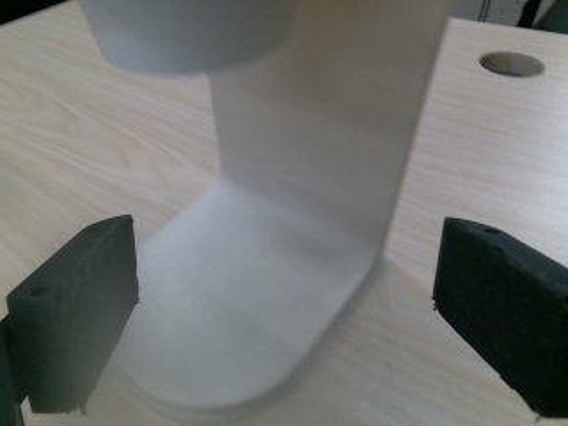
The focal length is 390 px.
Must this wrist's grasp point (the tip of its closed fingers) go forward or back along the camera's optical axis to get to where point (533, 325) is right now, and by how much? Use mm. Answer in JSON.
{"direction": "back", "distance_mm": 43}

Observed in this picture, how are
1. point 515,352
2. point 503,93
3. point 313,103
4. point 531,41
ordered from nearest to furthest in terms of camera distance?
1. point 515,352
2. point 313,103
3. point 503,93
4. point 531,41

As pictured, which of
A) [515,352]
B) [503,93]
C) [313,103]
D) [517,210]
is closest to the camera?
[515,352]

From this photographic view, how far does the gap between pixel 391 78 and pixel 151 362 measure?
0.14 m

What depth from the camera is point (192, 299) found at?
0.580 ft

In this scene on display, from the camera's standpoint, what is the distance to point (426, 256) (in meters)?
0.21

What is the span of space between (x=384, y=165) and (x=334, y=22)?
0.187ft

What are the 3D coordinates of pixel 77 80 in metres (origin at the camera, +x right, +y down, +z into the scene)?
(-0.200, -0.128, 0.355)

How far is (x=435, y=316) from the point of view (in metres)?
0.18

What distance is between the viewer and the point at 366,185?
0.551 ft

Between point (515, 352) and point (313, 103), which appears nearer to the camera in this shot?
point (515, 352)

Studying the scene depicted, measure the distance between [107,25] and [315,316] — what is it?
0.440 feet

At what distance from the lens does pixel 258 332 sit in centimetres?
16.5

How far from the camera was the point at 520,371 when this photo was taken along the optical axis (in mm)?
72

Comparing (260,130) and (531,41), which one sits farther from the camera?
(531,41)

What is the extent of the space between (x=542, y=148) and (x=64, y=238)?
1.016 ft

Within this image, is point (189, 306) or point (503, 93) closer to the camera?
point (189, 306)

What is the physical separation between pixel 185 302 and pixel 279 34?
12.6 cm

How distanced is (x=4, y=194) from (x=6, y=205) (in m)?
0.01

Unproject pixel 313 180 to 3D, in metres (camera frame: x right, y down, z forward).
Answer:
(0.013, -0.016, 0.186)

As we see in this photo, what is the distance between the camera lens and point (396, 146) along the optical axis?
0.15m

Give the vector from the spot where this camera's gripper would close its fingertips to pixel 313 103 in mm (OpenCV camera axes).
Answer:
(13, -51, 47)

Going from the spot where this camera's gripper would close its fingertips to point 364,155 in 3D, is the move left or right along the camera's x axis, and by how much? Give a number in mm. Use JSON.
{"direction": "right", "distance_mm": 33}

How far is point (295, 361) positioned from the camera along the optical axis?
157mm

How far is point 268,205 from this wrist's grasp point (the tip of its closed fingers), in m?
0.10

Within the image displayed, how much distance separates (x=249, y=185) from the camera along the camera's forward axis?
217 mm

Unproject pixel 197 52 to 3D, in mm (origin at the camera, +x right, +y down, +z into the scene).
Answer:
(-20, -37, 87)
